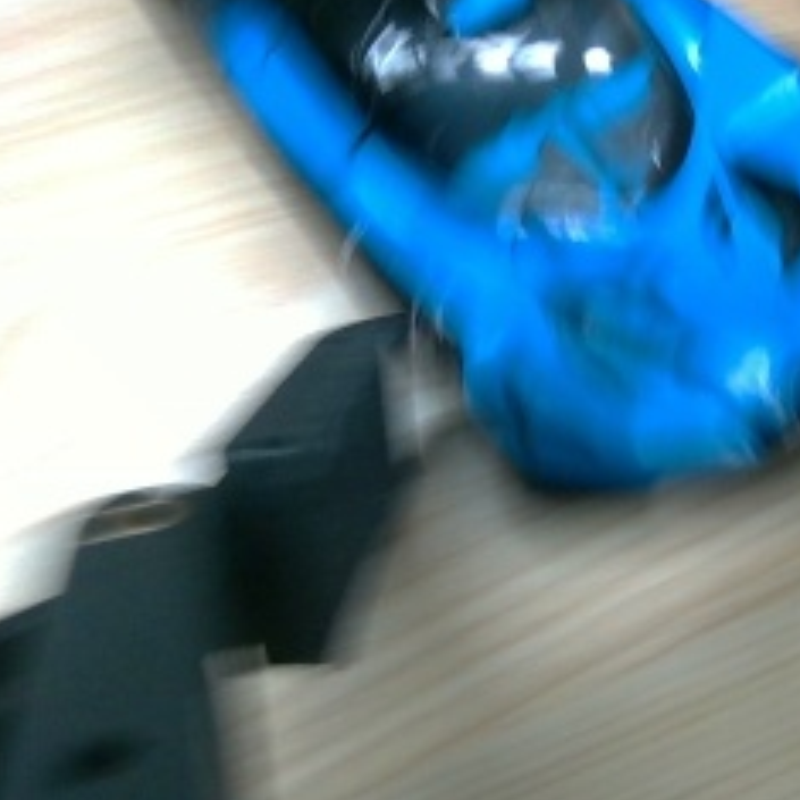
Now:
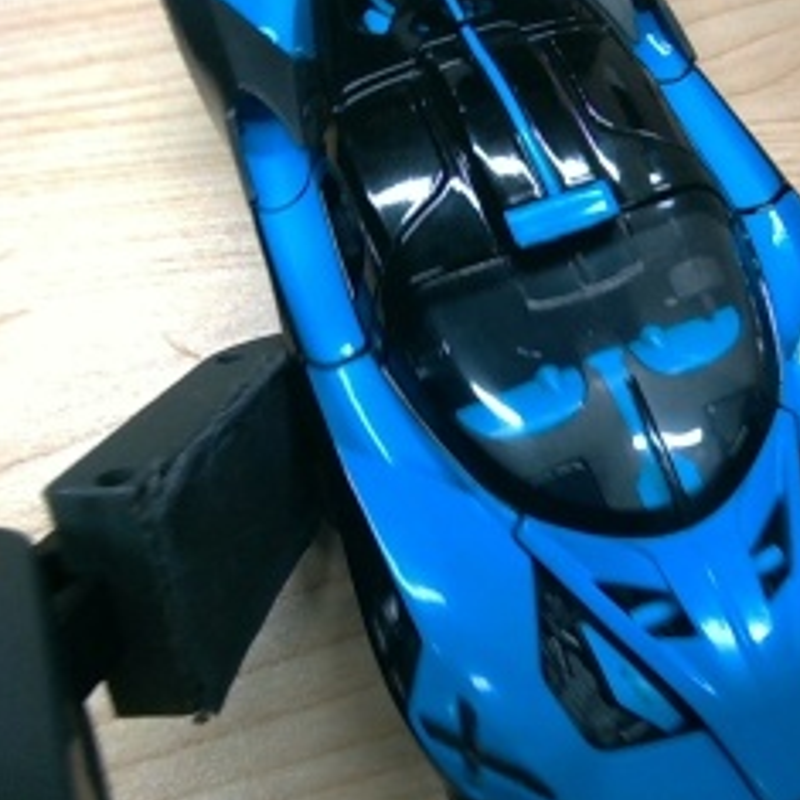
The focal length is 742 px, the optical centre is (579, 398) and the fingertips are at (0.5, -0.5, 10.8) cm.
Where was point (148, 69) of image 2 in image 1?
[101, 39]
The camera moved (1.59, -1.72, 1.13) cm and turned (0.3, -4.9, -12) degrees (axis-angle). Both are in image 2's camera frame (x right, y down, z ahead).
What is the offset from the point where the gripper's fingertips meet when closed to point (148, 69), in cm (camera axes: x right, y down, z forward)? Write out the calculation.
Match in image 1: (101, 39)
Lens distortion: small
With the camera's turn undone = (101, 39) rotated by (-0.3, 4.9, 12) degrees = (266, -21)
Shift in x = 266 - 148 = 118 px
Pixels from centre = 266 - 579 = -313 px
Depth = (focal length * move right - pixels from centre * move ahead) / shift = (742 * 1.59 - (-313) * 1.13) / 118 = (1179.78 - (-353.69)) / 118 = 1533.47 / 118 = 13.0 cm
Right of the camera = (x - centre x) * depth / focal length = (148 - 579) * 13.0 / 742 = -7.6 cm
Down from the camera = (y - centre y) * depth / focal length = (69 - 398) * 13.0 / 742 = -5.8 cm
From the fingertips = (right, down, depth) - fingertips = (-7.6, -5.8, 13.0) - (0.5, -0.5, 10.8) = (-8.1, -5.3, 2.2) cm
Would closing now pinch that exact spot? no
